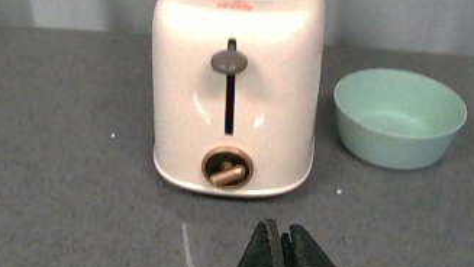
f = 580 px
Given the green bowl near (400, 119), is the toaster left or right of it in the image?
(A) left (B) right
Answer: A
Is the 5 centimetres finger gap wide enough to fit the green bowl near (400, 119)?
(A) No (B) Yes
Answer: A
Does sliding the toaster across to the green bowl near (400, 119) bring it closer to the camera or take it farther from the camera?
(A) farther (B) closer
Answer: A
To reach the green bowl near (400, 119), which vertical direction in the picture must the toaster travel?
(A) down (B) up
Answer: A
